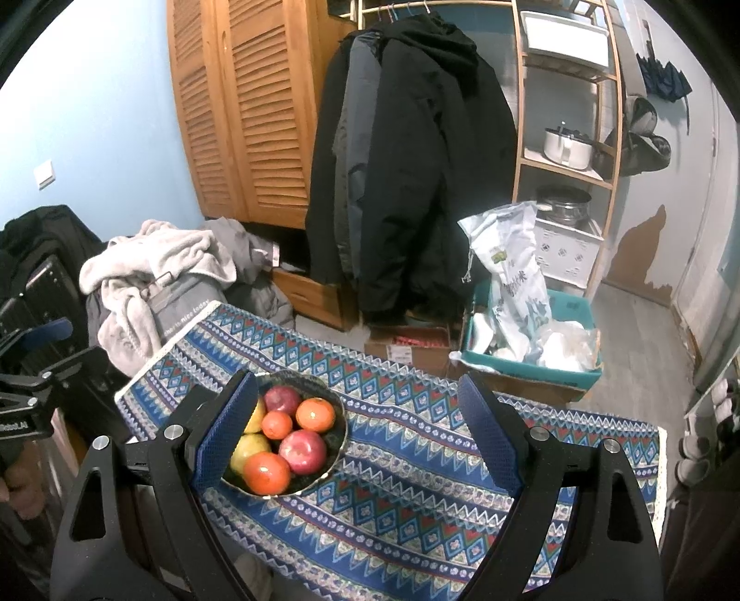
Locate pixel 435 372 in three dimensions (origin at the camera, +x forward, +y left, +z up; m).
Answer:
(0.825, -0.235, -0.223)

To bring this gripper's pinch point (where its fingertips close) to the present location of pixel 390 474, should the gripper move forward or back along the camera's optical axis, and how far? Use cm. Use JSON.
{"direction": "forward", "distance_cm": 23.1}

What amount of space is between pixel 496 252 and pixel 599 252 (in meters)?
0.360

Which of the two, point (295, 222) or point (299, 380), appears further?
point (295, 222)

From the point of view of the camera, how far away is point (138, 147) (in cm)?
79.7

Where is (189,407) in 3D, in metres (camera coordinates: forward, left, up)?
(0.473, 0.339, -0.219)

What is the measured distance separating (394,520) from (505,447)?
1.169ft

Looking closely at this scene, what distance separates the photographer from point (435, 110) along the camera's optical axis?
0.499 m

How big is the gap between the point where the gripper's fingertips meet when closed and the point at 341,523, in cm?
31.6

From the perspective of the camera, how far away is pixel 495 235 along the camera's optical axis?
0.534 m

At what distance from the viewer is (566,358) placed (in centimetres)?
50.9

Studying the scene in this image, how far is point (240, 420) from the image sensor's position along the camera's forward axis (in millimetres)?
91

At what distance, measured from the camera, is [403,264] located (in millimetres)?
694

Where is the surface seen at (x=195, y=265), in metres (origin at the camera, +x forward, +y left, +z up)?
(0.655, 0.421, 0.088)

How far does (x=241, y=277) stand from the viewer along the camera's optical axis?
948 millimetres

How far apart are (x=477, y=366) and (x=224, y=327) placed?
1.936 feet

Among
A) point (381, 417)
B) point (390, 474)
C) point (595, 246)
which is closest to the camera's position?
point (390, 474)

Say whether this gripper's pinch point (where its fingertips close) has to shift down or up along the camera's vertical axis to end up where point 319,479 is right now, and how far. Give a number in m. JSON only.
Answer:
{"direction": "down", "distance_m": 0.212}

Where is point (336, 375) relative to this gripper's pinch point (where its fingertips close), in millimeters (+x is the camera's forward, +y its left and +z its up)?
(402, 41, -108)

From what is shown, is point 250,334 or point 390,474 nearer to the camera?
point 390,474

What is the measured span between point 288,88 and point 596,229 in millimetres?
935

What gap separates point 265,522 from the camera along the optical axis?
0.307 metres

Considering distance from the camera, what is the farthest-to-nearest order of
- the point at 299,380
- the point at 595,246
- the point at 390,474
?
the point at 595,246
the point at 299,380
the point at 390,474

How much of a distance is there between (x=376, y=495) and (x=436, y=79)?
2.535ft

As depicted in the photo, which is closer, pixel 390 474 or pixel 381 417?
pixel 390 474

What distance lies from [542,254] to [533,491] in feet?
2.571

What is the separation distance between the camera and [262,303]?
1.052m
